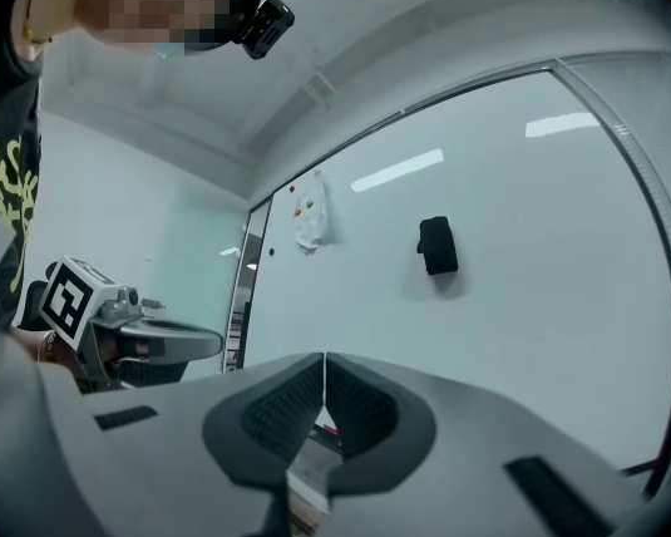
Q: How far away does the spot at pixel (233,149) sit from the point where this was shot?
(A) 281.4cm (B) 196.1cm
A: B
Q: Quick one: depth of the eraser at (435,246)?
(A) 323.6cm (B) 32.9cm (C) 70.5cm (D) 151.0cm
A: B
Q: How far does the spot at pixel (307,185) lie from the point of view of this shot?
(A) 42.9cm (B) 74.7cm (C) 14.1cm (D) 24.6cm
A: B
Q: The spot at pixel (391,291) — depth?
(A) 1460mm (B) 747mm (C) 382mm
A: C
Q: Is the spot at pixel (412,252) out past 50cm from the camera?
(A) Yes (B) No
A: B
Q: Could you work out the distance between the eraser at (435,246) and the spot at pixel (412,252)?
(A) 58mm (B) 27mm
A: A
